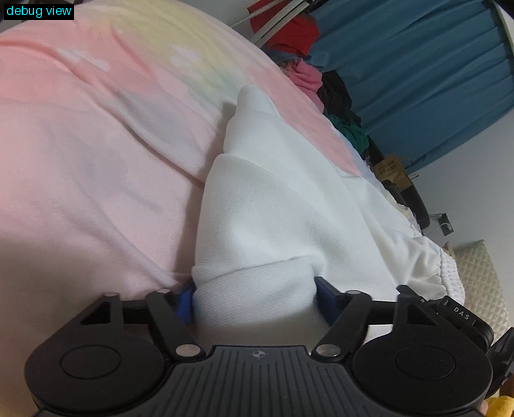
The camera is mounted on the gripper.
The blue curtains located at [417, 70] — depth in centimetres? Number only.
122.1
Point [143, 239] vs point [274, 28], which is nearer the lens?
point [143, 239]
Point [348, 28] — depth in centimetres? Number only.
107.9
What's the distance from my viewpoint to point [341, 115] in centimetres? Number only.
127.6
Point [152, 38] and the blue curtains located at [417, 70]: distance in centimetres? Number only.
187.7
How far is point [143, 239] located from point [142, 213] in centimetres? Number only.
1.7
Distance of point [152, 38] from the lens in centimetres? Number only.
24.1
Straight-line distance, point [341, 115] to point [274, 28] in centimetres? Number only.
65.1
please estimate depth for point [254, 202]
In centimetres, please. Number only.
14.0
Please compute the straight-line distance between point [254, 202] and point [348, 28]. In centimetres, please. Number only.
166.4
